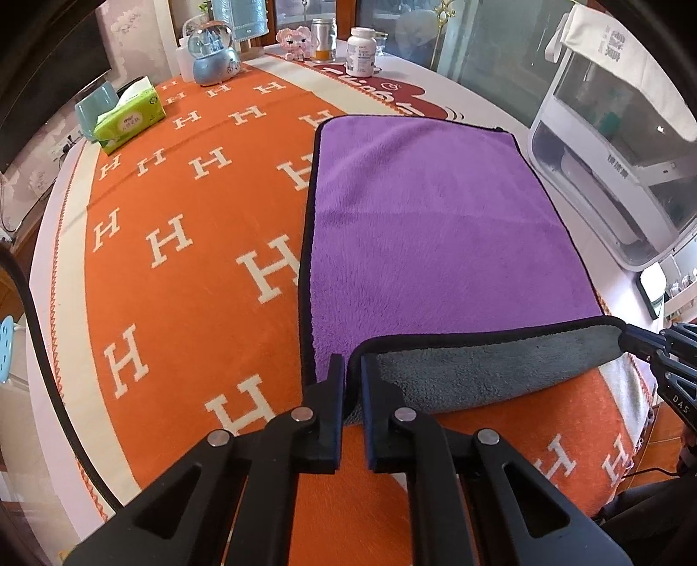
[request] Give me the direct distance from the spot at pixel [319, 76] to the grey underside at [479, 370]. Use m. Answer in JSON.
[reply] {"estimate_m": 0.514}
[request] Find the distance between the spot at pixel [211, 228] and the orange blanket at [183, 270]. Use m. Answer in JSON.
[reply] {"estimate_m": 0.045}
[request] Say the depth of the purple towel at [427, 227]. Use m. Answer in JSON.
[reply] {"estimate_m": 0.212}
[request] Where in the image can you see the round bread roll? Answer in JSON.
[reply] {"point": null}
